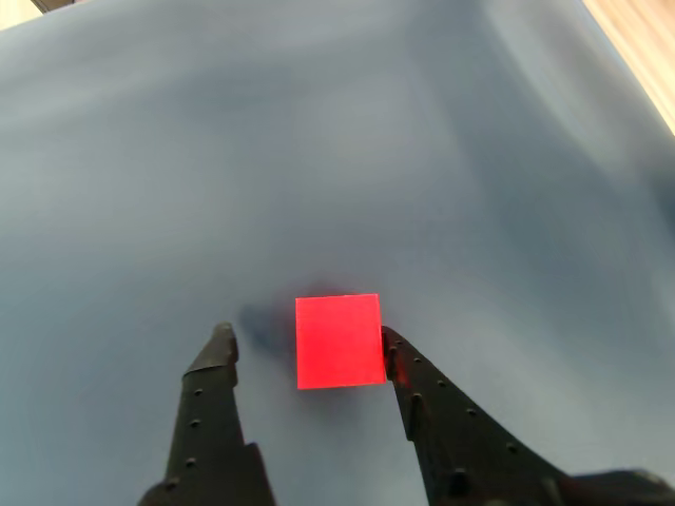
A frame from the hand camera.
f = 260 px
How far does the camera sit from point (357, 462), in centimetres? about 13.5 cm
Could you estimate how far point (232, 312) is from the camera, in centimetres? about 15.1 cm
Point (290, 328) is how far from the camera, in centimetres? about 14.9 cm
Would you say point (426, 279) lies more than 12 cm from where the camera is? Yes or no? yes
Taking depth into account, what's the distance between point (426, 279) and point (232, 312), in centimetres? about 11.6 cm
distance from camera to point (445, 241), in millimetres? about 160 mm
